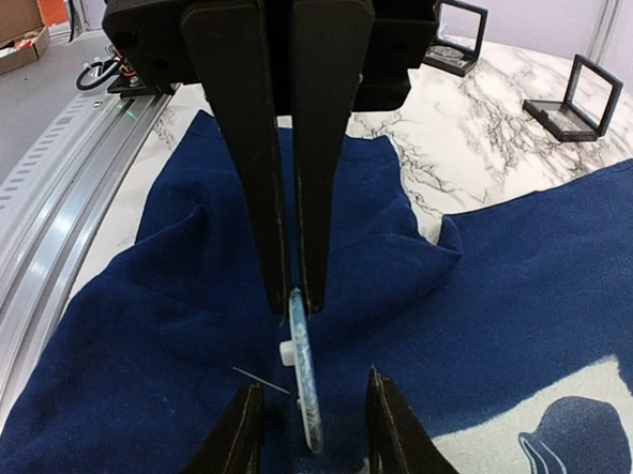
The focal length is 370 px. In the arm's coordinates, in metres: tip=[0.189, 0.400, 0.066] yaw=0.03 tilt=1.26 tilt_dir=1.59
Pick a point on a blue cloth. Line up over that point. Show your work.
Blue cloth: at (534, 287)
Where the gripper would land: (307, 402)
Error right in the picture ~ 0.133 m
Error up in the picture ~ 0.069 m
Picture right, in the arm's axes = (cos(yaw), sin(yaw)) = (cos(0.03), sin(0.03)) = (1.000, 0.030)
Picture up, in the arm's axes = (-sin(yaw), cos(yaw)) = (-0.030, 1.000)
Move = error right * picture right + error up * picture up = 0.133 * (1.000, 0.030) + 0.069 * (-0.030, 1.000) = (0.131, 0.073) m
Target = tip + move = (0.189, 0.400) + (0.131, 0.073) = (0.320, 0.473) m
Distance to move = sqrt(0.131**2 + 0.073**2) = 0.150 m
Lined up before moving (within 0.02 m)? 0.150 >= 0.02, so no
